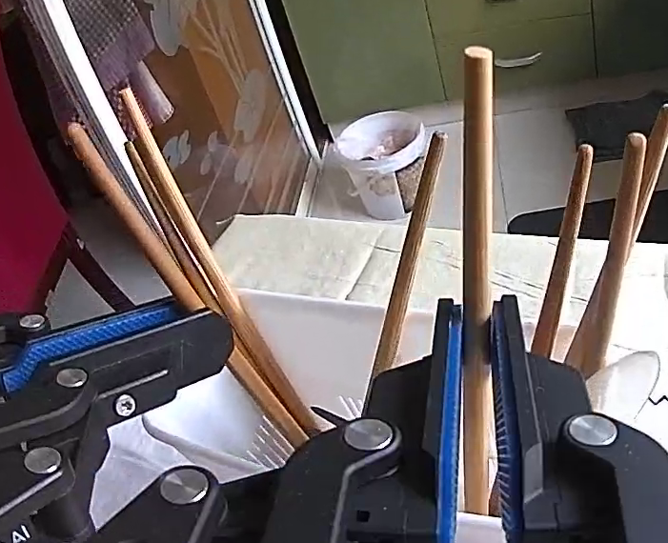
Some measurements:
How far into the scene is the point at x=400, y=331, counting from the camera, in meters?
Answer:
0.184 meters
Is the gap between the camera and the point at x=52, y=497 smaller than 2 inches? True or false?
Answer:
False
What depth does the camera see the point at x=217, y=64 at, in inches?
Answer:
49.1 inches
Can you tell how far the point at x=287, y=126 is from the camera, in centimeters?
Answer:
164.9 centimeters
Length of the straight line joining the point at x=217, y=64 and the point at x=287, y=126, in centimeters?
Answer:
42.5 centimeters
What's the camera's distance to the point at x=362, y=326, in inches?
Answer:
7.8 inches
